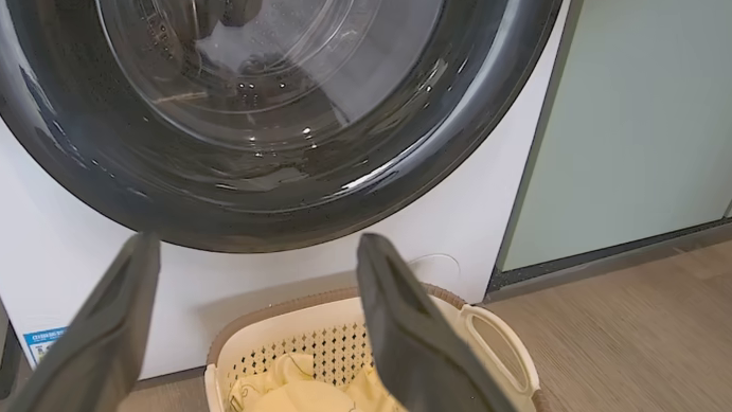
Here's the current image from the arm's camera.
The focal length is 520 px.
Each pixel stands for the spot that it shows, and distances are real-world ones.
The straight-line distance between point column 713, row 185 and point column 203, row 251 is 74.3 cm.
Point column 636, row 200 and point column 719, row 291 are 24.9 cm apart.
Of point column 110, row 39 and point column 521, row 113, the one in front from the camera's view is point column 110, row 39.
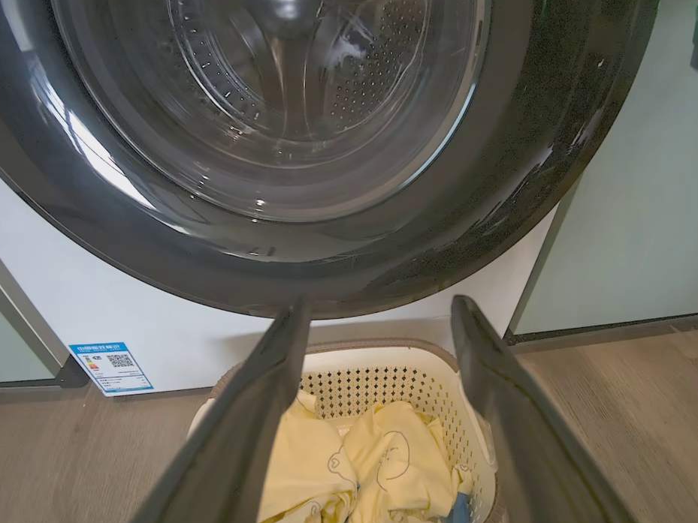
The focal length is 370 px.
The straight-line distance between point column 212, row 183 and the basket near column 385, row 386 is 33.6 cm.
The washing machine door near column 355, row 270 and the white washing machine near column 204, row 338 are 23.2 cm apart.
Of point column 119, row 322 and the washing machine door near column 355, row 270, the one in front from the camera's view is the washing machine door near column 355, row 270.
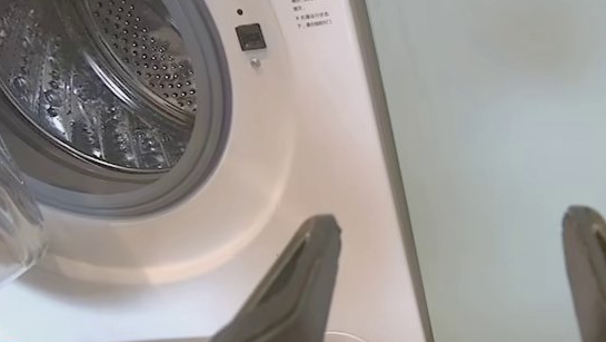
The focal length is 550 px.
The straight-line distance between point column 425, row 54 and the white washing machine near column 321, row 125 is 11.7 cm.
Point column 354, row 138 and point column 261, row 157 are 10.3 cm apart.
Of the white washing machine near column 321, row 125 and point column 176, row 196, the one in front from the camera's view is the white washing machine near column 321, row 125.
